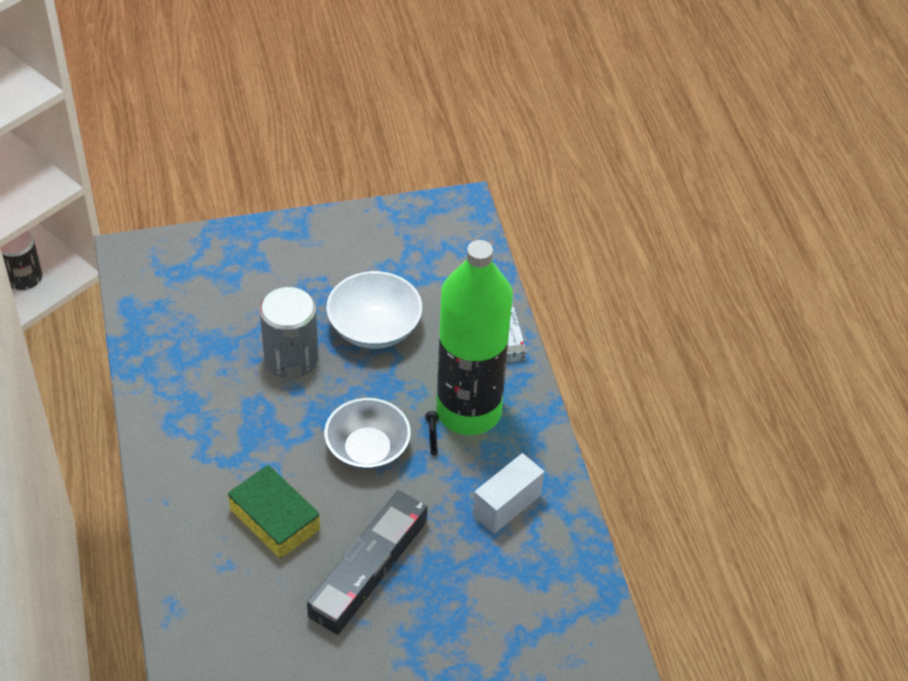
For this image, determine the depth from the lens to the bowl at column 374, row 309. 2.20 m
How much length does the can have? 0.13 m
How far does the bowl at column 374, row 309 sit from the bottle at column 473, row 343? 0.31 m
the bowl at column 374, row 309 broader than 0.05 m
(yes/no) yes
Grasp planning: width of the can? 0.07 m
